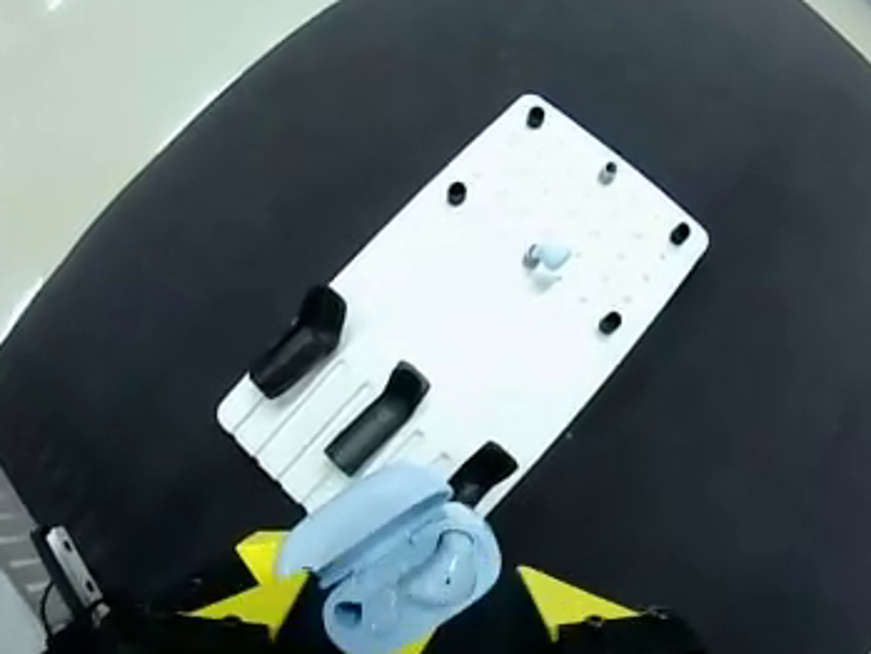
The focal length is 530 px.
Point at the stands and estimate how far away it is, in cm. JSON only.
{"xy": [388, 400], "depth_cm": 27.9}
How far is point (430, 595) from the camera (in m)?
0.122
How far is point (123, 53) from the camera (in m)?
0.350
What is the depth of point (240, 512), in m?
0.300
